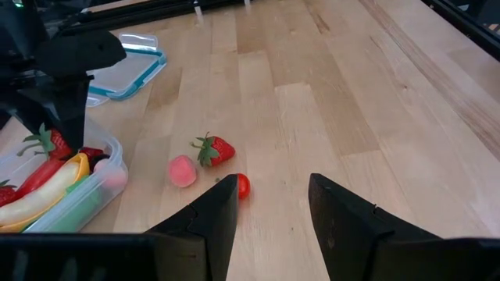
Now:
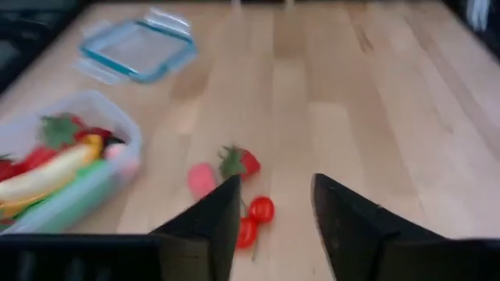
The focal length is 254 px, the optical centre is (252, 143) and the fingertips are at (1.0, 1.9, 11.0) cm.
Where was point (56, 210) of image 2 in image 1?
[46, 226]
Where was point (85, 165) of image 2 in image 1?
[74, 181]
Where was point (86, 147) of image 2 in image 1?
[74, 165]
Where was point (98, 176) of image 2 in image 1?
[85, 188]
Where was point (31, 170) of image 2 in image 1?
[29, 193]
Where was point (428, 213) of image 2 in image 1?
[392, 165]
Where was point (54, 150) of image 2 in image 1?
[48, 172]
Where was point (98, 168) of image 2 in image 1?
[83, 181]
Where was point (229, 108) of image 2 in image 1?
[201, 105]
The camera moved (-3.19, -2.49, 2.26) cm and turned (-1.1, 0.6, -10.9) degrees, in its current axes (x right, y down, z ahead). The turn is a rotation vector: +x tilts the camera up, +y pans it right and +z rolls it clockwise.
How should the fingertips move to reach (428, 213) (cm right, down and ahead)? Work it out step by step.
In image 1: (392, 165)
Lens distortion: small
Without the rotation = (392, 165) rotated by (1.1, -0.6, 10.9) degrees = (382, 186)
Parallax in x = 382 - 428 = -46 px
Pixels from centre = 382 - 252 = 130 px
Depth = (focal length * move right - pixels from centre * move ahead) / parallax = (254 * (-3.19) - 130 * 2.26) / (-46) = (-810.26 - 293.8) / (-46) = -1104.06 / (-46) = 24.0 cm
Right of the camera ~ 16.9 cm
Down from the camera ~ 6.7 cm
Offset = (right, down, depth) - fingertips = (16.9, 6.7, 24.0) - (1.0, 1.9, 11.0) = (15.9, 4.8, 13.0) cm
Is that point where the fingertips would close? no
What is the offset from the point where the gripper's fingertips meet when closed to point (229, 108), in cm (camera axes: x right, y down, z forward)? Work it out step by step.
In image 1: (201, 105)
Lens distortion: small
Without the rotation = (201, 105) rotated by (1.1, -0.6, 10.9) degrees = (207, 91)
Parallax in x = 207 - 229 = -22 px
Pixels from centre = 207 - 252 = -45 px
Depth = (focal length * move right - pixels from centre * move ahead) / parallax = (254 * (-3.19) - (-45) * 2.26) / (-22) = (-810.26 - (-101.7)) / (-22) = -708.56 / (-22) = 32.2 cm
Right of the camera = (x - centre x) * depth / focal length = (229 - 252) * 32.2 / 254 = -2.9 cm
Down from the camera = (y - centre y) * depth / focal length = (108 - 143) * 32.2 / 254 = -4.4 cm
Offset = (right, down, depth) - fingertips = (-2.9, -4.4, 32.2) - (1.0, 1.9, 11.0) = (-3.9, -6.3, 21.2) cm
Is that point where the fingertips would close? no
